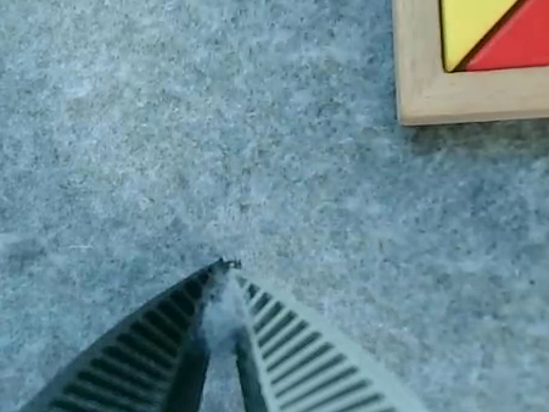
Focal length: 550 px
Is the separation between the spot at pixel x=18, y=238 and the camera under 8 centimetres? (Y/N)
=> N.
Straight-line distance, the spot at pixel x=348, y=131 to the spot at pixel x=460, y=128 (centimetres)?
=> 2.6 centimetres.
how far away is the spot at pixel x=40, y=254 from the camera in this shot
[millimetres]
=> 145 millimetres.
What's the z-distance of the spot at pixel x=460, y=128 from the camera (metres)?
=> 0.133 metres.
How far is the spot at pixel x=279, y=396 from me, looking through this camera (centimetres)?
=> 8.8 centimetres.
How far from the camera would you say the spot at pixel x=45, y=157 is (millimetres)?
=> 147 millimetres.
